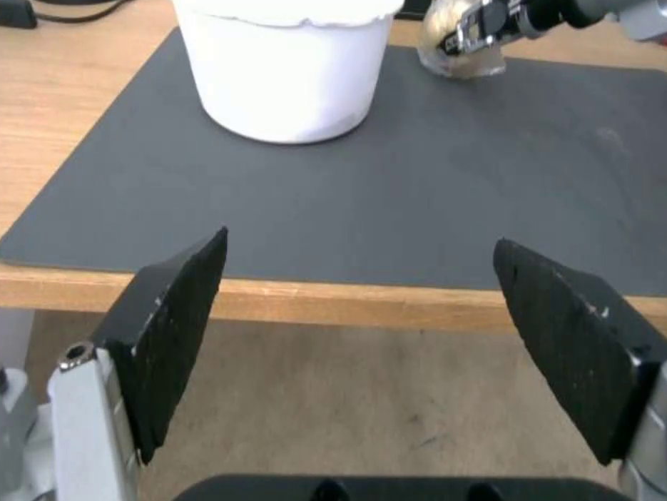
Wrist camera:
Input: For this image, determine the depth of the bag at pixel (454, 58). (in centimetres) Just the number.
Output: 43.9
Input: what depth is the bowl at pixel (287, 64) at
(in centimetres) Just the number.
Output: 27.5
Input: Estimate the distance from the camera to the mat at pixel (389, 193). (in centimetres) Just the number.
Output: 29.5
